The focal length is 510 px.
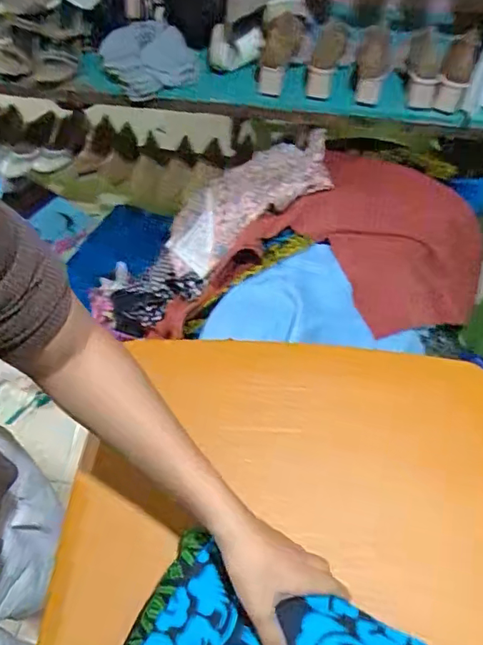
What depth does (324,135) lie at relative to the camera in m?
1.142

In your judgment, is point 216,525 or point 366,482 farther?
point 366,482

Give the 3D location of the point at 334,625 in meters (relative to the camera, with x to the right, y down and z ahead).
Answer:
(0.079, 0.256, 0.434)

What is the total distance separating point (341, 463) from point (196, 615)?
0.222 metres

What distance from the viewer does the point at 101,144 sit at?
60.45 inches

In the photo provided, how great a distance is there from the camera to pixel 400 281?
95.3 cm

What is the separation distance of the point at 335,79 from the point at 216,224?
1.256 ft

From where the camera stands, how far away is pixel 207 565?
0.445m

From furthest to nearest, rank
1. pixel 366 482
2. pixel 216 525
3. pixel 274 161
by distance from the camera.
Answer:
pixel 274 161 > pixel 366 482 > pixel 216 525

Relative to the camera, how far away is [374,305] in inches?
38.27

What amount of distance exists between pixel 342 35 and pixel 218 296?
0.645 m

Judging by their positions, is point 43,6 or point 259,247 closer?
point 259,247

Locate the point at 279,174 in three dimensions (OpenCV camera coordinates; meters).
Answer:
(0.082, -0.323, 1.120)

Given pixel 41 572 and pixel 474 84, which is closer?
pixel 41 572

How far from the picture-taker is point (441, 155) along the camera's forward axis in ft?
3.745

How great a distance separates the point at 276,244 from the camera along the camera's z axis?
3.020ft

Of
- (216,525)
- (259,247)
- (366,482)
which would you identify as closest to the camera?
(216,525)

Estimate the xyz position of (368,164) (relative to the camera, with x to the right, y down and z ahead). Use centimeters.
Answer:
(26.9, -33.4, 108.7)

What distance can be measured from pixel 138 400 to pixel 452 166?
100.0cm

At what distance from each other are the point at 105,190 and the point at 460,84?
3.492ft

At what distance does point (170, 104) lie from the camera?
1107 millimetres

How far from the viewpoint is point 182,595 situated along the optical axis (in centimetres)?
43.3

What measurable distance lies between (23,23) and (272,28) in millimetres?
530
